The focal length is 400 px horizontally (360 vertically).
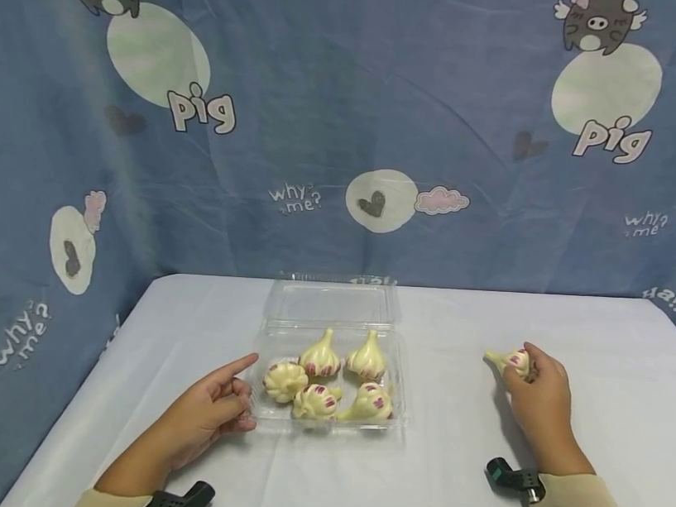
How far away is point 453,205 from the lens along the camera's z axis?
2.238 feet

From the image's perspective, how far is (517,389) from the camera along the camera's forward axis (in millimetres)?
528

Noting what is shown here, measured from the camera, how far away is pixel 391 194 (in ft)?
2.172

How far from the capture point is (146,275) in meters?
0.782

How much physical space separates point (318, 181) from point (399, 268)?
248 mm

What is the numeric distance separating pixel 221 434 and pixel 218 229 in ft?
1.248

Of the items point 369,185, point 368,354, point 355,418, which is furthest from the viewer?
point 369,185

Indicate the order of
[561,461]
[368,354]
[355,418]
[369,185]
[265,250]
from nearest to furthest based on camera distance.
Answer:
[561,461]
[355,418]
[368,354]
[369,185]
[265,250]

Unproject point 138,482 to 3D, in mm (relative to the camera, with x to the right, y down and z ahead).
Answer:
(-204, 261, 426)

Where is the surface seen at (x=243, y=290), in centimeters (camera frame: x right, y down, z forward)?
(-17.5, 7.8, 76.2)

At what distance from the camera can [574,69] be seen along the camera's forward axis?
52.4 cm

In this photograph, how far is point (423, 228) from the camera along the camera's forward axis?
71.1 centimetres

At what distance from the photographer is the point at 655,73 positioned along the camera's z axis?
0.488 m

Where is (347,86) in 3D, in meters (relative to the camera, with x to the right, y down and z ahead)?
(0.014, -0.260, 0.564)

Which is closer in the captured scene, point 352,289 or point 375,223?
point 375,223

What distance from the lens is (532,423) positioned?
48.1 cm

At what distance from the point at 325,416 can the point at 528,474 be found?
258 mm

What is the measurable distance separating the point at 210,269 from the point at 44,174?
0.348 m

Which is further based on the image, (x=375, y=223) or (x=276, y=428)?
(x=375, y=223)

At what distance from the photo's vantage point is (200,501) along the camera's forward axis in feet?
1.455

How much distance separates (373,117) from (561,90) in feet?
0.884

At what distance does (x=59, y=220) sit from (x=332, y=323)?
1.381 ft

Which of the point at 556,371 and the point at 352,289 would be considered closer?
the point at 556,371
